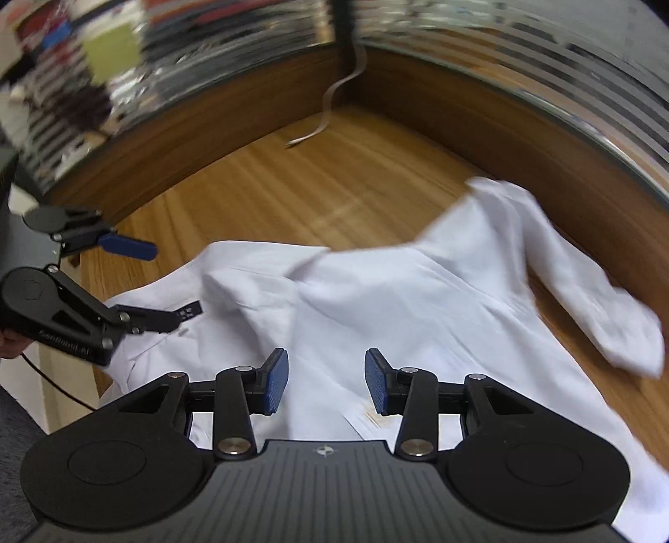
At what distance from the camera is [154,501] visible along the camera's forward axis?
3.5cm

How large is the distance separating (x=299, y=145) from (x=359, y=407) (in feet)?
1.33

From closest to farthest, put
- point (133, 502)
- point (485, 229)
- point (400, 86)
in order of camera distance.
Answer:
point (133, 502), point (485, 229), point (400, 86)

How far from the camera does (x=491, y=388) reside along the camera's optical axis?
76 mm

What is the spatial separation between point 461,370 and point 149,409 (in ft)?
0.81

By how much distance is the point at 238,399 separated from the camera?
0.243ft

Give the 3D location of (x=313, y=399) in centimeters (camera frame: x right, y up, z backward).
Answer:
(-0.6, -10.0, -25.0)

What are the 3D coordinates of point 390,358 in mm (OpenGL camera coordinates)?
(60, -67, -259)

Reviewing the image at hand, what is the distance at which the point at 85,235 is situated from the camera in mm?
189

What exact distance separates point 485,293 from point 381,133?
0.32m

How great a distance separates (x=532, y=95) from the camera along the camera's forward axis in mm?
250

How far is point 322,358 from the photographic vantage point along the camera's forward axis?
266 mm

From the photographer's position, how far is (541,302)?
271 millimetres

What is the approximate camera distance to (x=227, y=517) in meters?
0.04

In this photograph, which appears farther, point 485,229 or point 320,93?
point 320,93

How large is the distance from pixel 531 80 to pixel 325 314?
0.36m

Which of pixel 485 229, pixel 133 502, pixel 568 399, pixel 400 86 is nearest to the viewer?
pixel 133 502

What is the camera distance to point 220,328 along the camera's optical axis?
0.30 metres

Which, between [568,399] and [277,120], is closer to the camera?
[568,399]

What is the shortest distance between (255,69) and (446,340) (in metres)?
0.49

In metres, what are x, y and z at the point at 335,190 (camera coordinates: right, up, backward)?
(0.018, 0.121, -0.398)

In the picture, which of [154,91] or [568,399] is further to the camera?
[154,91]

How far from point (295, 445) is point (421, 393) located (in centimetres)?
3.9
